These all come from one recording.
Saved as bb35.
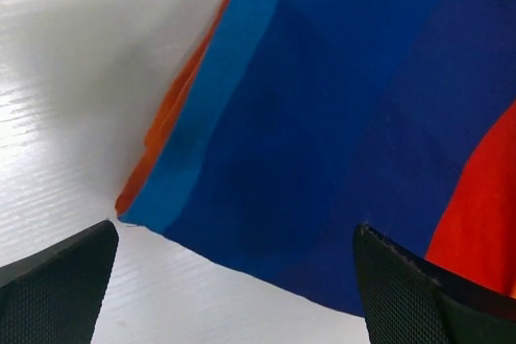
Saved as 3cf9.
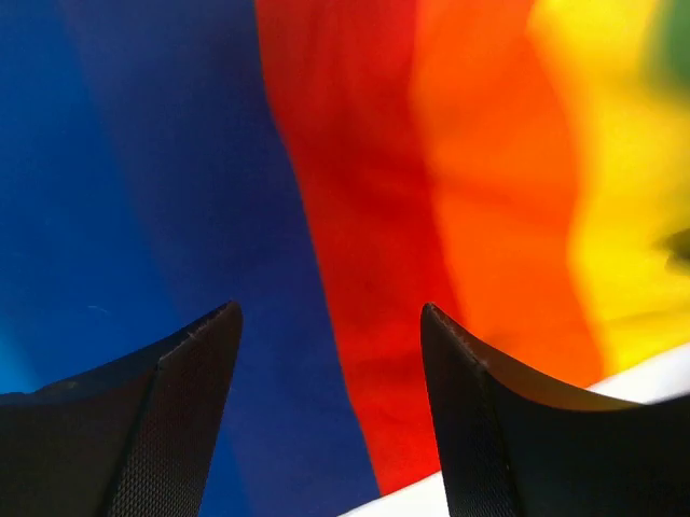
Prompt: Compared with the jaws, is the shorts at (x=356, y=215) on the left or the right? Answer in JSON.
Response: {"answer": "right"}

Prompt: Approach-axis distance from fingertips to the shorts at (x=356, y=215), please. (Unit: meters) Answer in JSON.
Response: {"answer_m": 0.064}

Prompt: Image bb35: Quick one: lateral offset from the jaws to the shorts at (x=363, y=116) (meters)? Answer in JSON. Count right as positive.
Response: {"right_m": 0.067}

